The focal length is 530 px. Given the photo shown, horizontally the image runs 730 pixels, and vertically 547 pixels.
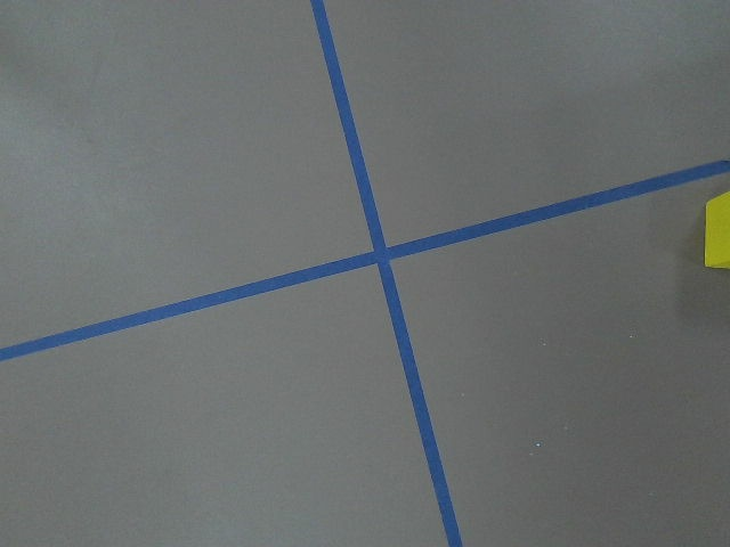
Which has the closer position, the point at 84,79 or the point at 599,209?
the point at 599,209

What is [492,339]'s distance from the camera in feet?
1.316

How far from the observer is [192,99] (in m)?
0.435

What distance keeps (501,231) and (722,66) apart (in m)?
0.208

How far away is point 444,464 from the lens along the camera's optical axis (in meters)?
0.399

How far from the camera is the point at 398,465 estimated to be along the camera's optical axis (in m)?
0.402

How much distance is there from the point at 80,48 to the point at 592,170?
43.2 centimetres

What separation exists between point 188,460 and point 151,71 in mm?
320

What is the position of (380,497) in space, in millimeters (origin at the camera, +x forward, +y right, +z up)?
(402, 12, -168)

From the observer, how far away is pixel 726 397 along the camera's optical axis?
38.3 centimetres

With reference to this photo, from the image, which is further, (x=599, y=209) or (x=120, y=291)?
(x=120, y=291)

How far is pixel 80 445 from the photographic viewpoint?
0.426m

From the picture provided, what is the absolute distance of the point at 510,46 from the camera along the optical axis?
0.414 metres

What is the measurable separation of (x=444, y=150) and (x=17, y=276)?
0.365 m

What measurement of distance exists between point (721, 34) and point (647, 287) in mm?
202

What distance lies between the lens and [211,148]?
0.431 meters

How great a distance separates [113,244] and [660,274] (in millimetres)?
429

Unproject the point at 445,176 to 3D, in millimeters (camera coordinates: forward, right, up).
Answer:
(412, 63, 78)

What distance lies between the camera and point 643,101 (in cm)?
40.2

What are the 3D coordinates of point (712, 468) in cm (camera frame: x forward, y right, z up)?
(38.1, 25.2, -14.0)

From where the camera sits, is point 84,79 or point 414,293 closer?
point 414,293
